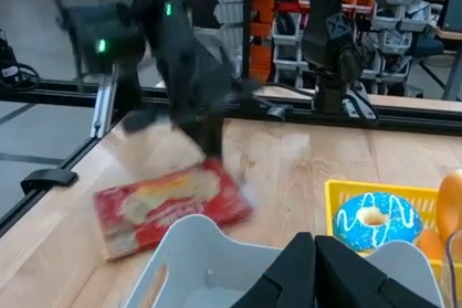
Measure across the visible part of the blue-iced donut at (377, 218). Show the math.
Physical span ≈ 7.6 cm
Edge pixels: (334, 227), (417, 213)
Apparent span = √((417 − 334)² + (227 − 213)²) = 84 px
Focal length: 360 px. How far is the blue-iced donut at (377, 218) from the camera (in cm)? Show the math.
Depth = focal length × physical span ÷ apparent span = 360 × 7.6 ÷ 84 = 32.6 cm
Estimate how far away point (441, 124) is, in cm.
62.6
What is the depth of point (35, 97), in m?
0.632
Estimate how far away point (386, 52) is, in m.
2.034
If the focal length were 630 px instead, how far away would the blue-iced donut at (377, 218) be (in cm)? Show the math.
Depth = focal length × physical span ÷ apparent span = 630 × 7.6 ÷ 84 = 57.0 cm
